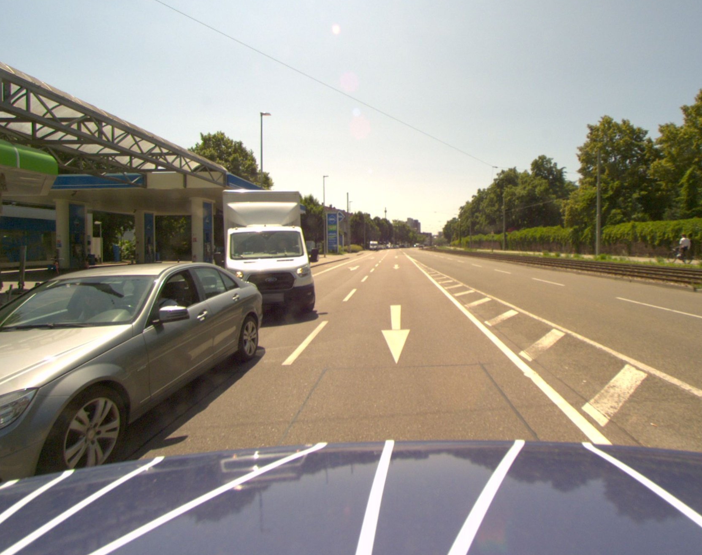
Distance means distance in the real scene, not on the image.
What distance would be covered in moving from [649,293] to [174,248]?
5693 centimetres

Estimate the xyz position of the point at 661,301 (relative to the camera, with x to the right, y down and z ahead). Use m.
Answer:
(8.35, 0.67, 9.53)

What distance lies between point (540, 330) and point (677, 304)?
218 inches

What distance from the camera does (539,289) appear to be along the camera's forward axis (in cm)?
1261

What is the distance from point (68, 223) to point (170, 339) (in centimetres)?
2925

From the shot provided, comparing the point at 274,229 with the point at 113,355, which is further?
the point at 274,229

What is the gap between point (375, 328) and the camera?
7.87m

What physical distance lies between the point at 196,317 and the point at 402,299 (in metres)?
7.85

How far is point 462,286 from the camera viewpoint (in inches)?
557

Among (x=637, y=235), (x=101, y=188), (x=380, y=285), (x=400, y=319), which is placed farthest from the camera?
(x=637, y=235)

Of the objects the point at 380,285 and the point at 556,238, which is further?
the point at 556,238

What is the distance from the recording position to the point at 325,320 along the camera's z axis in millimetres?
9010

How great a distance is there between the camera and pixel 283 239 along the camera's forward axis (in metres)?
11.4

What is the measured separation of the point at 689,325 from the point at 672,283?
872cm

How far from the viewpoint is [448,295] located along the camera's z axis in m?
12.1

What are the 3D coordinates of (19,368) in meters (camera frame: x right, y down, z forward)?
(-2.37, 0.65, 3.12)

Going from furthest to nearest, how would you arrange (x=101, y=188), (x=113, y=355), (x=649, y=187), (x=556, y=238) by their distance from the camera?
1. (x=556, y=238)
2. (x=649, y=187)
3. (x=101, y=188)
4. (x=113, y=355)

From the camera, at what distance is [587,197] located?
37398 mm

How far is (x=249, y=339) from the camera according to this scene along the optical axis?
5733 millimetres

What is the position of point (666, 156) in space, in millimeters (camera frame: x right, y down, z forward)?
(31937, -12077, 34817)

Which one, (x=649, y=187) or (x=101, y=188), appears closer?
(x=101, y=188)

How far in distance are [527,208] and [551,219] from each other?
437cm

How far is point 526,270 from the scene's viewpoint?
21667 millimetres
